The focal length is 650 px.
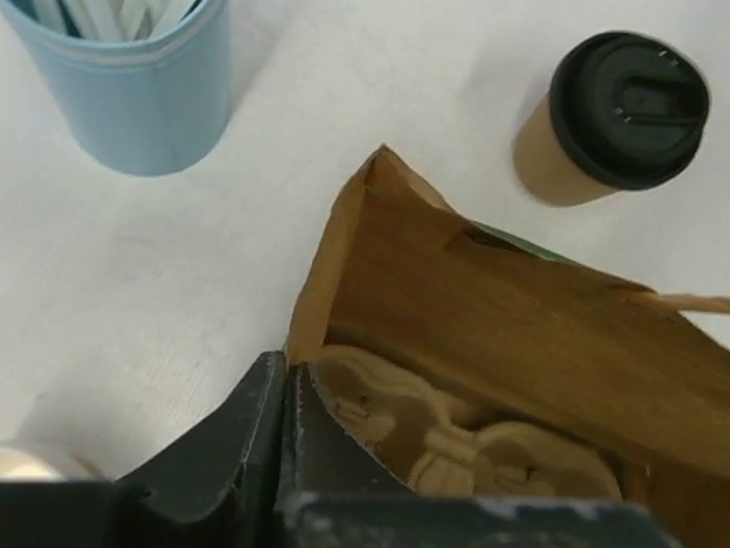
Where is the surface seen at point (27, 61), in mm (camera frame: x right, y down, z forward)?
(-214, -135, 398)

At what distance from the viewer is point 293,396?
114 millimetres

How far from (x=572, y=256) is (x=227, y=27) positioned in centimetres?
26.7

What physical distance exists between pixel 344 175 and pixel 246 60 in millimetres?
100

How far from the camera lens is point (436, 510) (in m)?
0.033

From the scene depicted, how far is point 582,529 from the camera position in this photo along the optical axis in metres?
0.033

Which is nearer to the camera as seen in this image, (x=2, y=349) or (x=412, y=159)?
(x=2, y=349)

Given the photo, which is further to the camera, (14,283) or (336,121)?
(336,121)

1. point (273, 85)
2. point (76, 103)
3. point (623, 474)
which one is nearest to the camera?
point (76, 103)

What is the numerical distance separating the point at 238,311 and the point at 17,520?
371 mm

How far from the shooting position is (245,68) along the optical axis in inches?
16.77

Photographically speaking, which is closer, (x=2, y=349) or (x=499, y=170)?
(x=2, y=349)

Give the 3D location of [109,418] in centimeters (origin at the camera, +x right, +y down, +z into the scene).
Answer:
(-15.1, 8.5, 36.9)

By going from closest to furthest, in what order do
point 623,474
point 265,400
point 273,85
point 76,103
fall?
1. point 265,400
2. point 76,103
3. point 623,474
4. point 273,85

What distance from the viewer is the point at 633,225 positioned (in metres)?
0.462

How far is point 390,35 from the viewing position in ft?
1.481

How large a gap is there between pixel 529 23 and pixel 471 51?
0.164 feet

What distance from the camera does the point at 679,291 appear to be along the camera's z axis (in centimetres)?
46.0

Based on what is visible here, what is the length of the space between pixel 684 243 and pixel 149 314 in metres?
0.363

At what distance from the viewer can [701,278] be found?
0.465 metres

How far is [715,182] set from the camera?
1.579ft

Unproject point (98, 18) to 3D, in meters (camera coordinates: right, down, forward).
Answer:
(-0.129, -0.124, 0.307)

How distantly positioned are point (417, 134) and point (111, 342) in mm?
238
